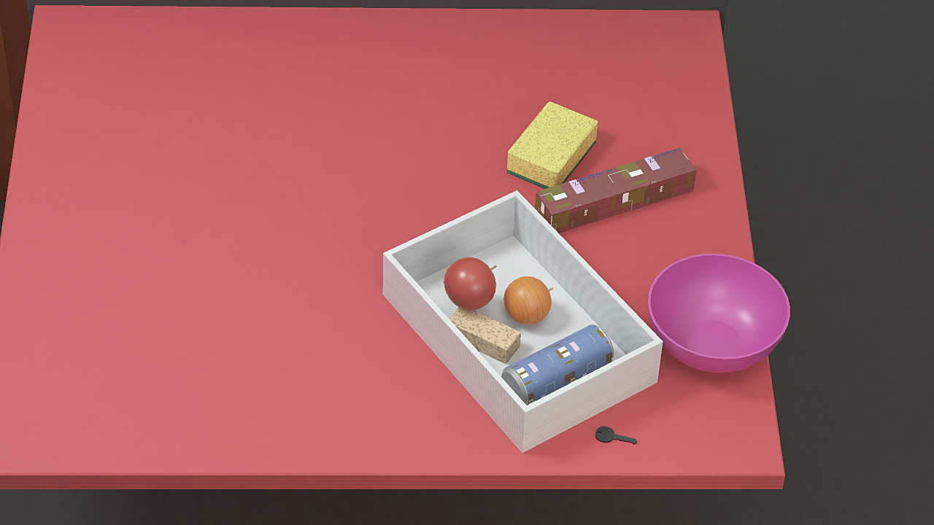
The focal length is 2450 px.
Q: Not the pixel distance, the real one: how far is the can at (559,364) from the box at (616,190)? Report lengths in feet.
A: 1.0 feet
Q: Not the pixel distance, the real one: how far is the key at (610,436) from point (641,346)? Report lengths in feet.
A: 0.4 feet
Q: Not the pixel distance, the real one: how far is point (42,295) from point (777,379)? Report lengths in feet.
A: 4.2 feet
Q: Not the pixel distance, the real one: how far is point (857,278) from point (503,397)? Report lengths in feet.
A: 4.1 feet
Q: Not the pixel distance, the real one: how far is point (796,292) from point (68,414)? Report lengths in feet.
A: 4.8 feet
Q: 5 feet: is the can at (559,364) farther than that from the camera? Yes or no?
A: yes
Q: Looking at this photo, is point (857,278) or the key at (610,436) farther from where the picture was taken?
A: point (857,278)
Q: Compare point (796,292) with point (68,414): which one is closer to the camera?
A: point (68,414)
